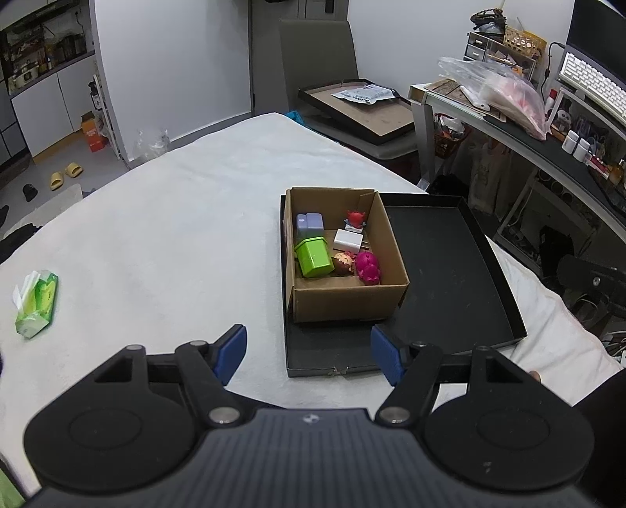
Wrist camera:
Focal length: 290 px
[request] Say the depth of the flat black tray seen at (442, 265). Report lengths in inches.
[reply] 19.1
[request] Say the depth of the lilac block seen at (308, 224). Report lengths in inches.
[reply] 18.0
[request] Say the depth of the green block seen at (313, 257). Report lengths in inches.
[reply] 16.4
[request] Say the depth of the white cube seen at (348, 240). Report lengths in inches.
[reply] 18.4
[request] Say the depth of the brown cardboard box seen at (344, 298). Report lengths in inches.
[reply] 13.8
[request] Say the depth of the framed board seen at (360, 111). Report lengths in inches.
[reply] 34.4
